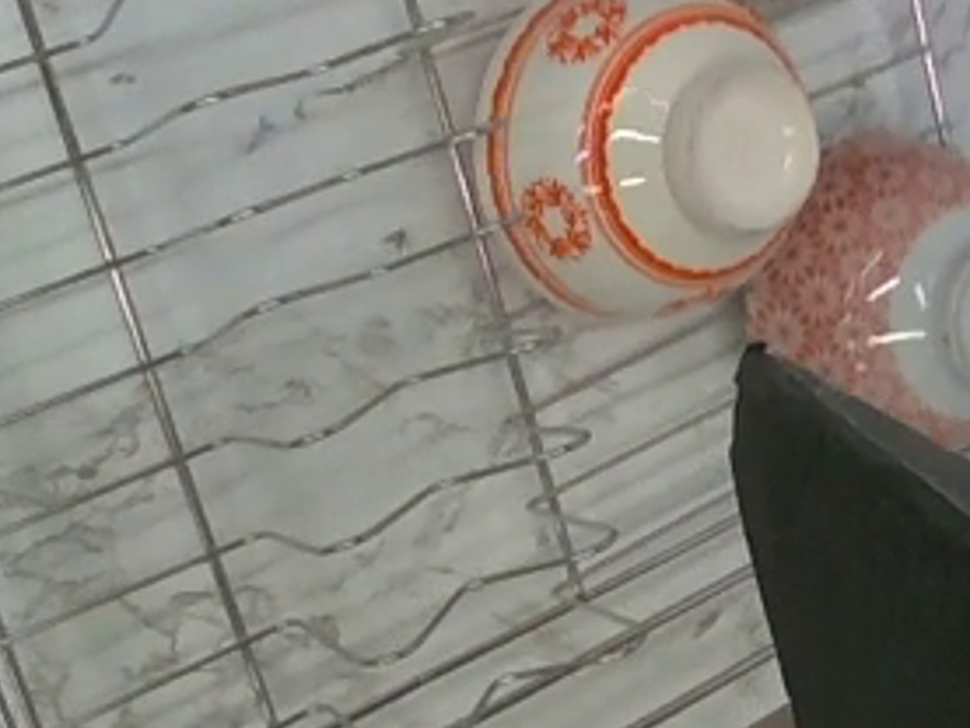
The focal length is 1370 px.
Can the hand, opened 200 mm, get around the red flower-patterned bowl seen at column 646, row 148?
yes

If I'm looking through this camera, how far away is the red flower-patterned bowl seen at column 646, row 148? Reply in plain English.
The red flower-patterned bowl seen at column 646, row 148 is at a depth of 384 mm.

